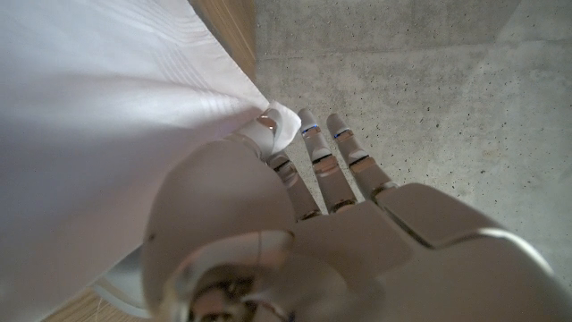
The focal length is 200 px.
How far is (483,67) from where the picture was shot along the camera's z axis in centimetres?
60.8

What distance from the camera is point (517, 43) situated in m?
0.594

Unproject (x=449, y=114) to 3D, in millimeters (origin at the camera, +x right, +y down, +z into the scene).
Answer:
(528, -147, 626)

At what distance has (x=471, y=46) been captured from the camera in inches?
23.95

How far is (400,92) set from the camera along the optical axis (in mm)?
639

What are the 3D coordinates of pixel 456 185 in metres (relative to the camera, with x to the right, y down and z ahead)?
(0.559, 0.058, 0.636)

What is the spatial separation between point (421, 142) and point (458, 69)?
0.756 ft

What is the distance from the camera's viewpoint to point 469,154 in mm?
626

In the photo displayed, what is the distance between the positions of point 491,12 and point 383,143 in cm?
46.4

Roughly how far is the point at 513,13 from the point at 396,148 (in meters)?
0.482

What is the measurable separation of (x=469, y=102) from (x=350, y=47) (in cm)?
40.0

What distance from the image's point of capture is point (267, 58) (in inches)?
26.77

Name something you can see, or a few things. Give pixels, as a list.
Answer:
- handkerchief (108, 134)

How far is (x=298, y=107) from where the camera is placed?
678mm

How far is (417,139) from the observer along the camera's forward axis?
2.103ft
